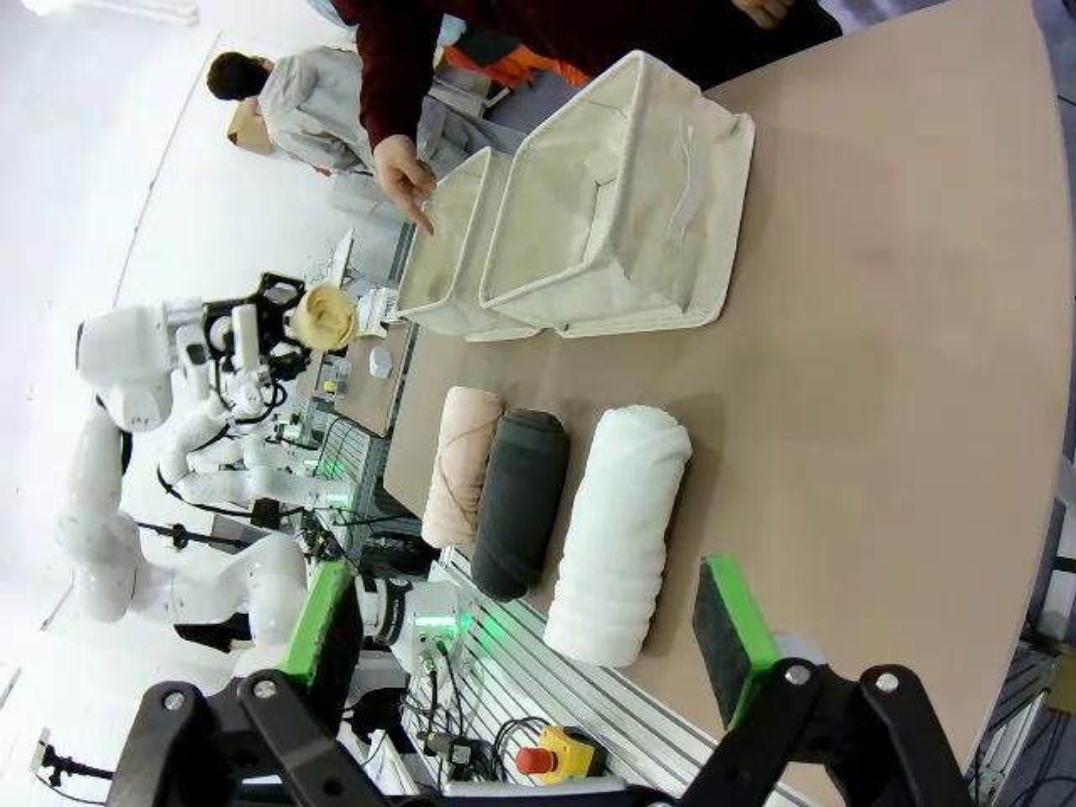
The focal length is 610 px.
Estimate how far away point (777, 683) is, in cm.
9.1
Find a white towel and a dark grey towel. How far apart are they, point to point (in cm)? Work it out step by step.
White towel: pixel (641, 449), depth: about 47.1 cm
Dark grey towel: pixel (528, 454), depth: about 63.1 cm
Difference across the image: about 9.2 cm
Depth difference = 63.1 - 47.1 = 16.0 cm
Total distance = sqrt(difference across the image^2 + depth difference^2) = sqrt(9.2^2 + 16.0^2) = 18.5 cm
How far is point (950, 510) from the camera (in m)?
0.302
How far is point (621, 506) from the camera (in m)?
0.470
